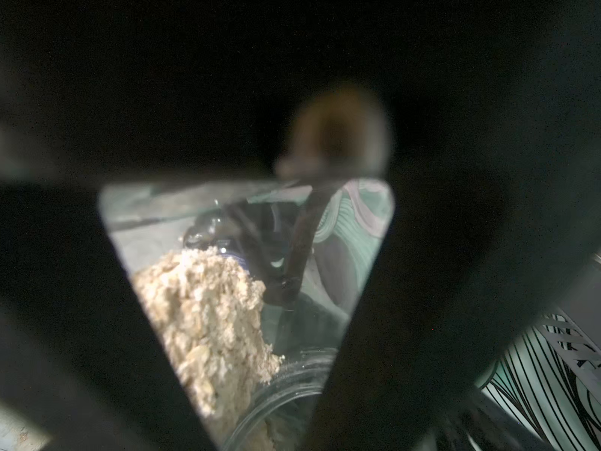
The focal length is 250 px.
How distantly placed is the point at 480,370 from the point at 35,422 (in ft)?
0.23

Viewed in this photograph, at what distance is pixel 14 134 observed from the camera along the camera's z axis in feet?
0.10

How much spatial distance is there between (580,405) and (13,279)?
47.8 centimetres

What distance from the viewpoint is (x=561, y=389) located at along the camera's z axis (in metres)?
0.32

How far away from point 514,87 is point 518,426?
0.07 metres

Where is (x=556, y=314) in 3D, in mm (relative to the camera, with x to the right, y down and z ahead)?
(213, 69, 223)

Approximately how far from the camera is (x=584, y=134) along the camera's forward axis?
3.5 centimetres

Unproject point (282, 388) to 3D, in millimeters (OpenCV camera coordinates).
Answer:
(-8, 67, 113)

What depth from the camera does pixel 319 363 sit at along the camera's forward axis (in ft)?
0.42

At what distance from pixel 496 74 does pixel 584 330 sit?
27.3cm

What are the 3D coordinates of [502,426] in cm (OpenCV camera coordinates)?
(4.2, 4.0, 5.6)

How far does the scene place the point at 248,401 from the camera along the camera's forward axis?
11.8cm

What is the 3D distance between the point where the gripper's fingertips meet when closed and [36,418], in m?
0.07

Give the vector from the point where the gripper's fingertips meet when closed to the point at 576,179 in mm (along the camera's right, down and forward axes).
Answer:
(41, -55, -60)

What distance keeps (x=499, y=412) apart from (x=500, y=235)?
46mm

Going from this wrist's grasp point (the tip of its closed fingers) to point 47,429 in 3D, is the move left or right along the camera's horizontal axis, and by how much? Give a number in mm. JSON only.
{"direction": "left", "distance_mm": 31}

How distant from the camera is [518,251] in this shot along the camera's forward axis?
0.04 metres

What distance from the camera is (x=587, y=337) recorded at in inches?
8.03

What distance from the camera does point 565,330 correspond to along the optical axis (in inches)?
8.53

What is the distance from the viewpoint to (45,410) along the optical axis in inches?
1.33

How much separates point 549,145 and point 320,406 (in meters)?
0.05
